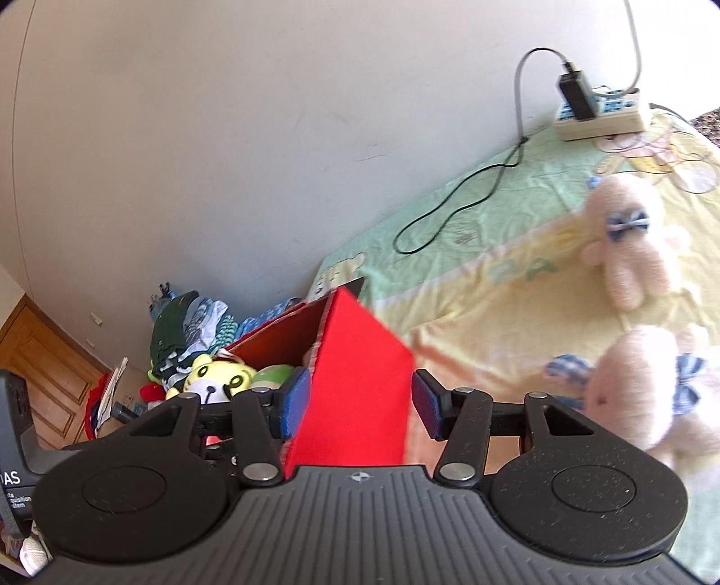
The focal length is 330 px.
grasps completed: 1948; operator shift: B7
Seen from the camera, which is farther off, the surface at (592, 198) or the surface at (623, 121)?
The surface at (623, 121).

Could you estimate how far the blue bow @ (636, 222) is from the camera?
About 20.3 cm.

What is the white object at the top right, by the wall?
It is a power strip with a black plug in it.

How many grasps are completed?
1948 grasps

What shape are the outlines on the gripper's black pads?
They are oval.

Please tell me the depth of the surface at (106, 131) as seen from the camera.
About 61.7 cm.

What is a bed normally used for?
Sleeping or resting

